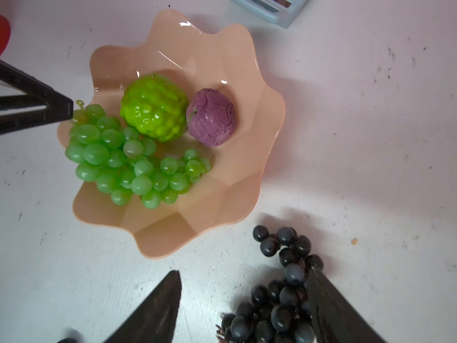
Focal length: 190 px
How far do I need to slide sideways to line up with the bumpy lime-green ball at x=155, y=103?
(A) right: 0.091 metres
(B) left: 0.091 metres
B
How far am I from the purple ball at x=210, y=110, measured at the fingertips?
(A) 0.159 metres
(B) 0.333 metres
A
What is the forward (approach-axis) distance from the jaw tips to the bumpy lime-green ball at x=155, y=103?
(A) 0.149 metres
(B) 0.105 metres
(C) 0.074 metres
(D) 0.211 metres
A
Report the bumpy lime-green ball at x=155, y=103's offset above or below the gripper's aim line in the gripper frame.
(A) down: 0.056 metres
(B) up: 0.056 metres
B
